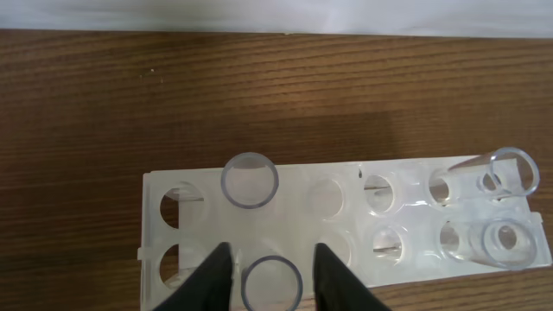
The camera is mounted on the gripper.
From where the picture was taken, the spot at pixel (28, 151) is about 8 inches away.
A string stretched from the spot at pixel (28, 151) to the spot at pixel (404, 295) would measure 11 inches.
Seen from the camera, the spot at pixel (117, 174) lies at a depth of 8 inches.
The camera sees the spot at pixel (287, 24) at a depth of 9 inches.
The spot at pixel (168, 24) has a depth from the camera of 9 inches.
